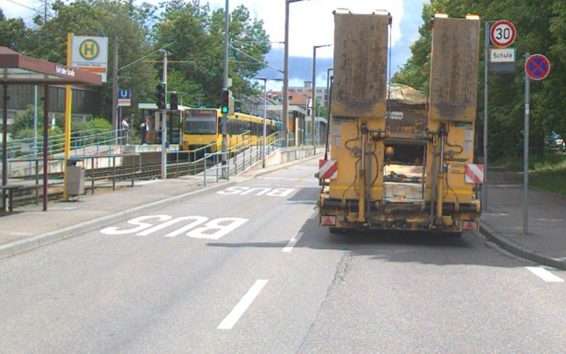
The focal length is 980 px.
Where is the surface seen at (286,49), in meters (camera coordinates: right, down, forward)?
(0.19, -7.39, 59.62)

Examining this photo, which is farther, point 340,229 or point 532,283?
point 340,229

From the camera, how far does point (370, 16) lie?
14.1 meters

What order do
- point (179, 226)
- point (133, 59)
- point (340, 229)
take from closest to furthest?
point (340, 229), point (179, 226), point (133, 59)

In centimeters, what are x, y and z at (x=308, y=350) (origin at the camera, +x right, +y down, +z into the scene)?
(20, 124, 740)

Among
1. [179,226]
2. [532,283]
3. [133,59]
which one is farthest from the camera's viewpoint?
[133,59]

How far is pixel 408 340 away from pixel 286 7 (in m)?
52.9

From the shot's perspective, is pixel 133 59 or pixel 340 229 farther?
pixel 133 59

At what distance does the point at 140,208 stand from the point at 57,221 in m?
3.73

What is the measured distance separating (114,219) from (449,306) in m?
9.31

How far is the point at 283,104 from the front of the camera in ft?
196

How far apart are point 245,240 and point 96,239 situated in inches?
90.6

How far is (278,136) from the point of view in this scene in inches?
2178

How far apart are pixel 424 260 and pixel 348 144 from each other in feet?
6.72

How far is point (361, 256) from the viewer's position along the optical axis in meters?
13.8

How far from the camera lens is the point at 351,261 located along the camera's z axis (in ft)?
44.1

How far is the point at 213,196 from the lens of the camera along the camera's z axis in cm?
2661

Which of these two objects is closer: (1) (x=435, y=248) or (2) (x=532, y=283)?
(2) (x=532, y=283)

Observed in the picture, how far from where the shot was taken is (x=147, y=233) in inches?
640

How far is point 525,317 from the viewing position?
8.98 metres

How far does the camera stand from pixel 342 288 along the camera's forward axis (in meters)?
10.8

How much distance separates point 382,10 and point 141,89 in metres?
62.6

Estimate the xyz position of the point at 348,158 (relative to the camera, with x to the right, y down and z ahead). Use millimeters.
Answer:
(958, -259, 14324)
